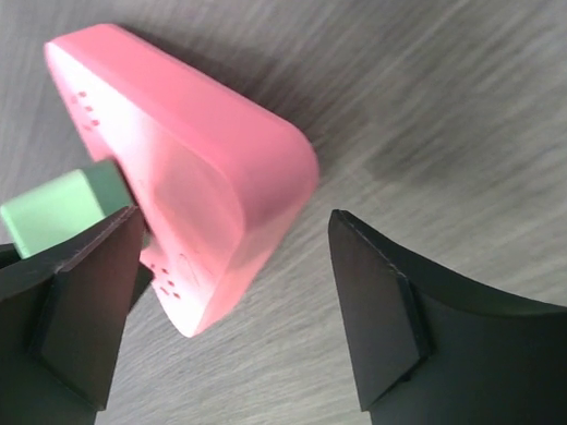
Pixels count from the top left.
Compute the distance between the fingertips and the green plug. 7 cm
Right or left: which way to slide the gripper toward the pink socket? left
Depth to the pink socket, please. 13 cm
